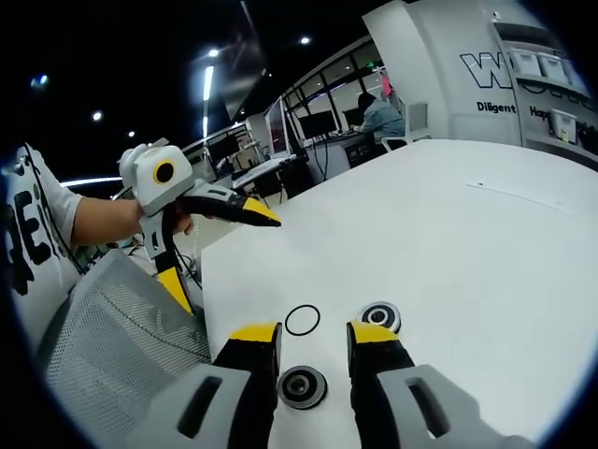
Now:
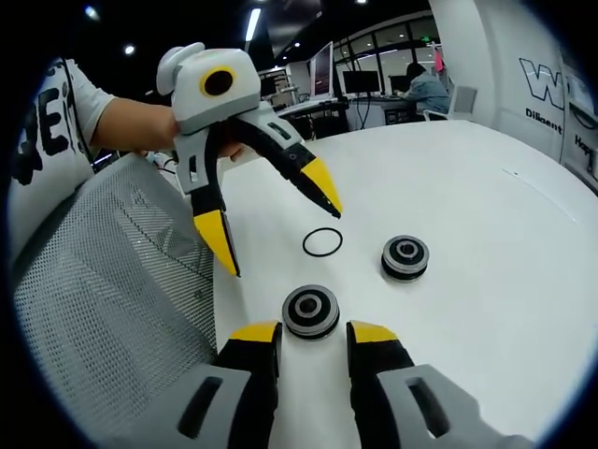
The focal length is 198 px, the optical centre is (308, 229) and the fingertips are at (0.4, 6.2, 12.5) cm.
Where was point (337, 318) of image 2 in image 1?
[326, 391]
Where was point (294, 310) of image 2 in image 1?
[287, 389]
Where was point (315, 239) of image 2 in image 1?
[295, 319]
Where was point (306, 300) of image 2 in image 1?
[296, 381]
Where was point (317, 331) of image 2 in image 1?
[308, 404]
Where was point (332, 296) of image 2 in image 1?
[317, 374]
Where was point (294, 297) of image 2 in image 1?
[286, 379]
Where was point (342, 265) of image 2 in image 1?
[323, 339]
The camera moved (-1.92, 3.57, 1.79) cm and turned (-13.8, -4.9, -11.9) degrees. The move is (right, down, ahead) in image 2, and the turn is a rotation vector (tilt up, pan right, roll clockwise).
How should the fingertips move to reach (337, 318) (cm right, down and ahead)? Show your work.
In image 1: (326, 391)
Lens distortion: too large to triangulate
Depth by eye ~ 13.4 cm
Right of the camera ~ 2.2 cm
Down from the camera ~ 6.5 cm
Offset = (right, down, depth) - fingertips = (2.2, 6.5, 13.4) - (0.4, 6.2, 12.5) = (1.8, 0.3, 0.9) cm
Would the fingertips close on that exact spot? maybe
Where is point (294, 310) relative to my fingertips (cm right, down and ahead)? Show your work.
In image 1: (287, 389)
Lens distortion: too large to triangulate
Depth by eye ~ 13.3 cm
Right of the camera ~ -1.0 cm
Down from the camera ~ 5.7 cm
Offset = (right, down, depth) - fingertips = (-1.0, 5.7, 13.3) - (0.4, 6.2, 12.5) = (-1.4, -0.5, 0.8) cm
Would the fingertips close on that exact spot? maybe
